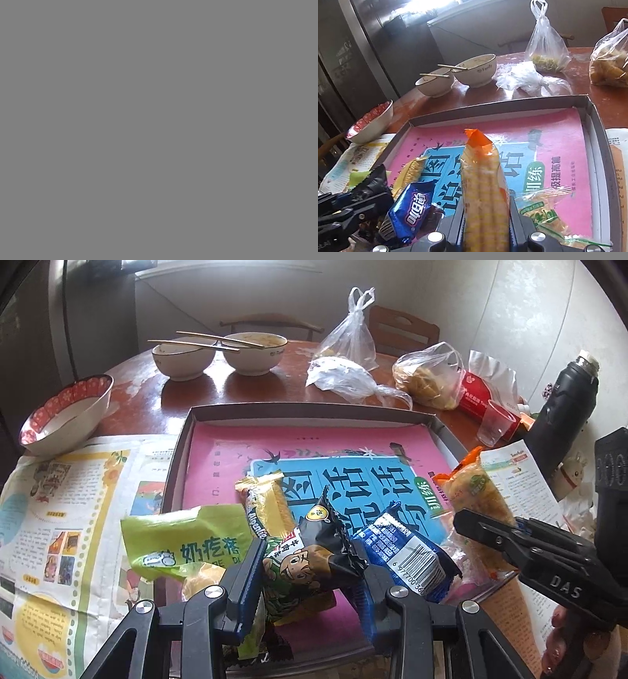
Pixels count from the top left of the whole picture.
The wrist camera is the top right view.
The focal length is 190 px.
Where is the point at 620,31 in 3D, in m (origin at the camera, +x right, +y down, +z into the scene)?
(0.273, -0.200, 0.237)

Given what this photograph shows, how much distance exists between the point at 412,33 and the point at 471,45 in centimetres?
43.2

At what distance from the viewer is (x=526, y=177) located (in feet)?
0.573

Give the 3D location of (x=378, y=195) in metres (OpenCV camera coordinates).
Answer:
(-0.089, 0.061, 0.147)

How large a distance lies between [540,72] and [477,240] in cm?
40.5

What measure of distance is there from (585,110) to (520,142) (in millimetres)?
94

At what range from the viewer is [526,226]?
8.0cm

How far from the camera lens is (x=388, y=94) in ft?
2.968

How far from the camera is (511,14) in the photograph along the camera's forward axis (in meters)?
1.045

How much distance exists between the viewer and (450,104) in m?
0.429

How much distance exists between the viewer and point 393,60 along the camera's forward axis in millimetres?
934

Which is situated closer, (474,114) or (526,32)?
(474,114)

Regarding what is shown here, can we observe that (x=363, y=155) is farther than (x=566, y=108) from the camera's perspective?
Yes

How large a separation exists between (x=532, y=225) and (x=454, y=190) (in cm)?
12.8

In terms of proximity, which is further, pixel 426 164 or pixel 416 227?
pixel 426 164

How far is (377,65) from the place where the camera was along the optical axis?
83.6 centimetres

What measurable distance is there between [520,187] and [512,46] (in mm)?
1179

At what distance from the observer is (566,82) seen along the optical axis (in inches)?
9.53

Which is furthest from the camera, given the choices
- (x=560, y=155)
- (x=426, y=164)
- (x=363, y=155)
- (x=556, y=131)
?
(x=363, y=155)

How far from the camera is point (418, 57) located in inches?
43.71

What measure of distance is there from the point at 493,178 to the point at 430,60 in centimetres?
127.2

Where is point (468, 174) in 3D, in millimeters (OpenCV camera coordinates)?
(-3, 26, 98)

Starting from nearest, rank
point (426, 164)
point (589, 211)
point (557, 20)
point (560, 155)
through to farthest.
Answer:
point (589, 211) → point (560, 155) → point (426, 164) → point (557, 20)
